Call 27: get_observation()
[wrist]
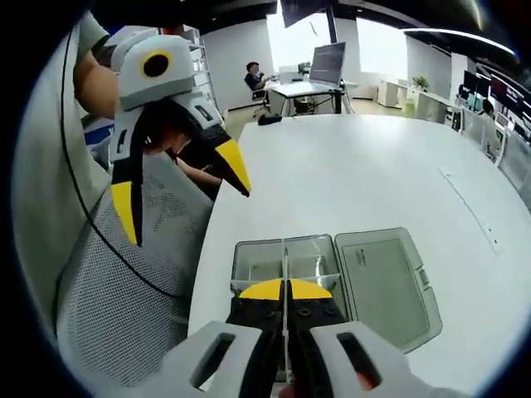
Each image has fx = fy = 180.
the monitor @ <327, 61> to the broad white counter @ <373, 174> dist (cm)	71.1
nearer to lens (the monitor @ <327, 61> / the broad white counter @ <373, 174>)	broad white counter
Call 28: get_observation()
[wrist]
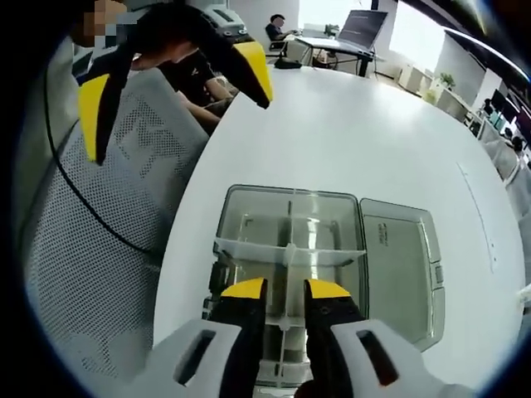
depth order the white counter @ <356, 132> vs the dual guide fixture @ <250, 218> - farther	white counter
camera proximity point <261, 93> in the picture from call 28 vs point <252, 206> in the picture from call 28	point <261, 93> in the picture from call 28
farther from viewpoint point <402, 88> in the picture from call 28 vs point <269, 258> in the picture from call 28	point <402, 88> in the picture from call 28
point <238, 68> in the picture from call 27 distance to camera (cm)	321.9
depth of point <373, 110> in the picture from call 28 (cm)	34.0
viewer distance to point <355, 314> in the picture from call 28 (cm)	6.3
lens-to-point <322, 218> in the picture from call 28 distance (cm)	18.1
